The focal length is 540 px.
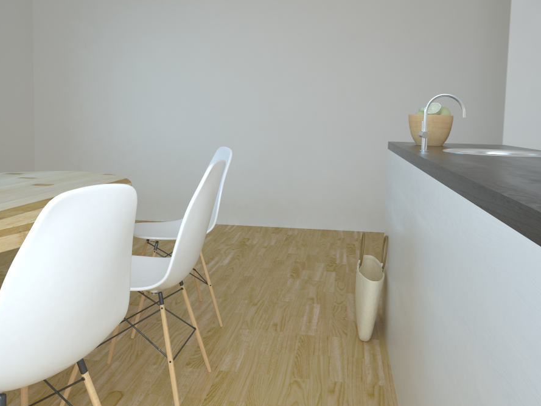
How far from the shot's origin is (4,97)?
16.4ft

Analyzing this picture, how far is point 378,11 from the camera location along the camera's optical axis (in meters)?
4.88

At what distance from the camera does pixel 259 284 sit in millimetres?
3484

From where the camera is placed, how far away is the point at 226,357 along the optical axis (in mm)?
2432

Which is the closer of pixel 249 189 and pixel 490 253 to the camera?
pixel 490 253

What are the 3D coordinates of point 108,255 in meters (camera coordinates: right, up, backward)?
(-0.37, -0.12, -1.26)

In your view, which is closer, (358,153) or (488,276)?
(488,276)

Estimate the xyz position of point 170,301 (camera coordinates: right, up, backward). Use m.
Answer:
(-0.57, -0.56, -3.14)

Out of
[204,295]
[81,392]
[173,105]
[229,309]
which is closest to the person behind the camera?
[81,392]

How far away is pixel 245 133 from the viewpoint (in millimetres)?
5220

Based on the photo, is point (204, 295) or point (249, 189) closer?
point (204, 295)

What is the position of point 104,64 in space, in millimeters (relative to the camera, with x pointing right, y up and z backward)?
(-1650, 1383, -5310)

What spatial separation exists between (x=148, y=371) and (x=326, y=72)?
3504mm

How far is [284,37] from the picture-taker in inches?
198

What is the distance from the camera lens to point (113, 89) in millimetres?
5337

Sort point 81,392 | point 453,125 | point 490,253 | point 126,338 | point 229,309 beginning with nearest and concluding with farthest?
1. point 490,253
2. point 81,392
3. point 126,338
4. point 229,309
5. point 453,125

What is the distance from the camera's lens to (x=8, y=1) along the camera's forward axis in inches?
195

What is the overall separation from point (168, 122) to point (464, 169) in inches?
174

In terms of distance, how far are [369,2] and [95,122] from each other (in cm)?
293

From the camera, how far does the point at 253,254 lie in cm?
425

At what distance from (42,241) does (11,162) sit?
459cm

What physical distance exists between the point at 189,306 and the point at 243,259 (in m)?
1.91

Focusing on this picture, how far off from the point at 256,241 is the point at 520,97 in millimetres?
2367
